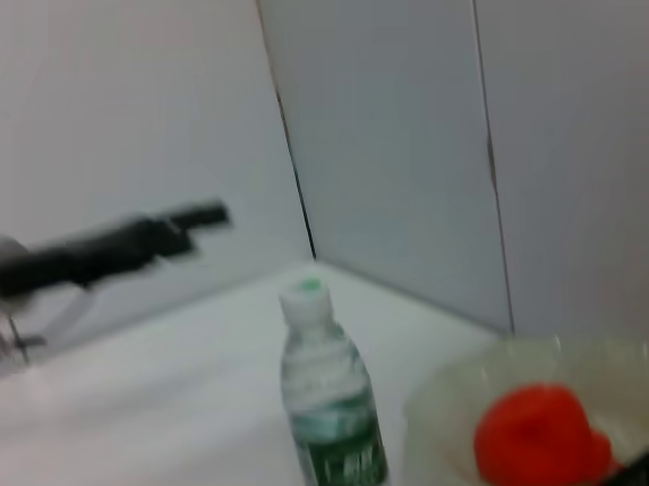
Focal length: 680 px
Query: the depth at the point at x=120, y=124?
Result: approx. 848 millimeters
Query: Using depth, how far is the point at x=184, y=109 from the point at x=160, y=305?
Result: approx. 259 millimeters
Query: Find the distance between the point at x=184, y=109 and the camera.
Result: approx. 881 millimeters
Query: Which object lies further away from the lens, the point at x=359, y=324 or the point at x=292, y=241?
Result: the point at x=292, y=241
